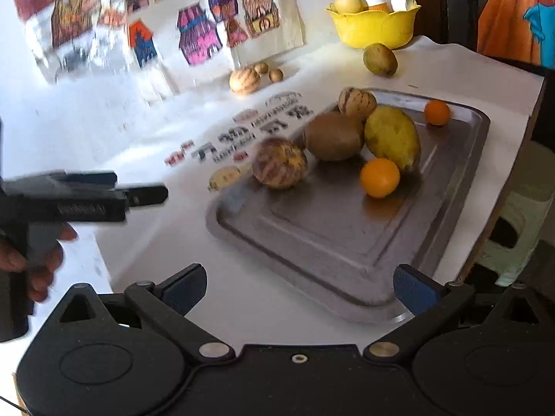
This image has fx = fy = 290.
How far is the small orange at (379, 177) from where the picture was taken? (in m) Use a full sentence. The small orange at (379, 177) lies at roughly 0.233 m from the camera.
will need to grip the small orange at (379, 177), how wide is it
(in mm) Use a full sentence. To grasp the small orange at (379, 177), the gripper must open about 35 mm.
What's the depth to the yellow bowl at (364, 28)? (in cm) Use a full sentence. The distance between the lens and the yellow bowl at (364, 28) is 48.6 cm.
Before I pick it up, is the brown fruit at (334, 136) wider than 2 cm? yes
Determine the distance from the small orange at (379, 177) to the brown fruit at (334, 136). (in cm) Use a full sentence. The distance separating the small orange at (379, 177) and the brown fruit at (334, 136) is roughly 6.6 cm.
